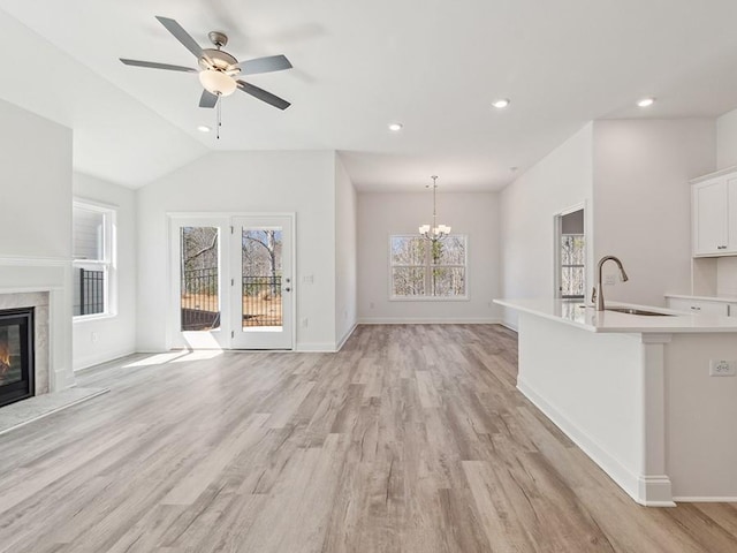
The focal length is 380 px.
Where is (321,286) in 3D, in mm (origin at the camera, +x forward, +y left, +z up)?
(5652, 692, -145)

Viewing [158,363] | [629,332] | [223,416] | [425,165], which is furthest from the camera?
[425,165]

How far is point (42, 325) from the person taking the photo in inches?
148

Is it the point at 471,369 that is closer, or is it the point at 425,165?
the point at 471,369

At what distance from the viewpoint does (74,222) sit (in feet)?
16.1

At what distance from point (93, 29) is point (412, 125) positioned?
320cm

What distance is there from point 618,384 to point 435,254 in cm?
693

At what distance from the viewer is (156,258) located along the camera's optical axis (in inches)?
228

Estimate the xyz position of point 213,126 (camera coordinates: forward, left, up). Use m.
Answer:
(4.78, 1.94, 1.88)

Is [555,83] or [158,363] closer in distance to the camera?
[555,83]

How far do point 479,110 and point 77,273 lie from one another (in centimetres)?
540

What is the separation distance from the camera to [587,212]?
475cm

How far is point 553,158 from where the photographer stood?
19.0ft

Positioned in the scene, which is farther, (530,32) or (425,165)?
(425,165)

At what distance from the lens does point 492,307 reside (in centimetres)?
884

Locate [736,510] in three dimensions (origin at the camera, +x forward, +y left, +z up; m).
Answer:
(1.87, -1.81, -1.15)

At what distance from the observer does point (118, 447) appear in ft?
8.56

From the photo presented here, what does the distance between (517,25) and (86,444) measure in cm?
430

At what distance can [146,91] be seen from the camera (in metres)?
3.88

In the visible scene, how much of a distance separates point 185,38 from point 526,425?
3642mm

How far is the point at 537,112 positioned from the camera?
433 cm

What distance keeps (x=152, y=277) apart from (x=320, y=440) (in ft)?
14.5

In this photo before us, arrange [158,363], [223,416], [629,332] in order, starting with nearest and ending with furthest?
[629,332] < [223,416] < [158,363]
